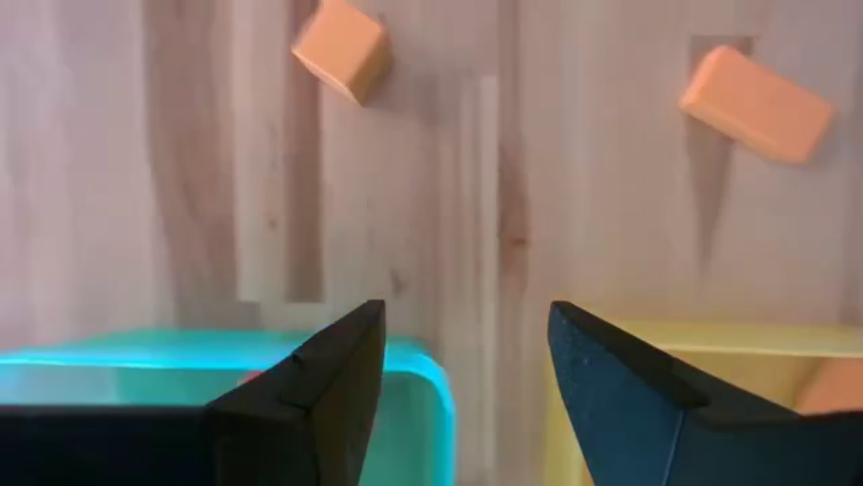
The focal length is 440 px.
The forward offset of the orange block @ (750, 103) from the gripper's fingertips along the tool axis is 4.7 in.
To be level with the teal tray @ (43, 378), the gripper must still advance 3.6 in.
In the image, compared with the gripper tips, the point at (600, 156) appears higher.
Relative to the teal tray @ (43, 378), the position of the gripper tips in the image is higher.
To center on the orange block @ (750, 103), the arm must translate right.
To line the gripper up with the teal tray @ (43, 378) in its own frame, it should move 8.5 in to the left and 3.4 in down.
